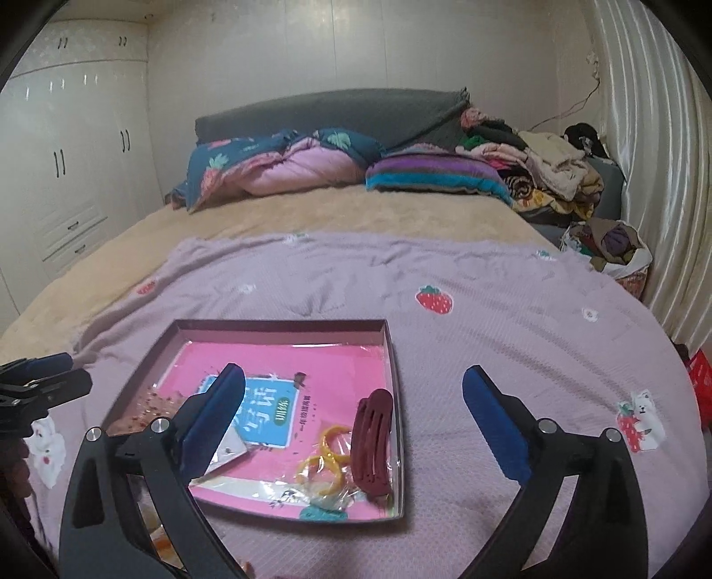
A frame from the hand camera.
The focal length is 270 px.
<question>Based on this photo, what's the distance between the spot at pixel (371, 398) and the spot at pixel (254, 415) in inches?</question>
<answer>My estimate is 4.8 inches.</answer>
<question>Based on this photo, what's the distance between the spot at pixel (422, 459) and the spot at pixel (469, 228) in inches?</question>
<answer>My estimate is 25.0 inches.</answer>
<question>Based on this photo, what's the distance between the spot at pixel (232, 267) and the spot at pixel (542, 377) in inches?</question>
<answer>My estimate is 22.2 inches.</answer>
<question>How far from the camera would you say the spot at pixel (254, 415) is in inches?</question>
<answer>About 9.7 inches.</answer>
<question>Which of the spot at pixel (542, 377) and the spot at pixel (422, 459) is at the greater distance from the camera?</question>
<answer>Probably the spot at pixel (542, 377).</answer>
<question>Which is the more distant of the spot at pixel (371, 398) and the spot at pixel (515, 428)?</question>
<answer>The spot at pixel (371, 398), it's more distant.</answer>
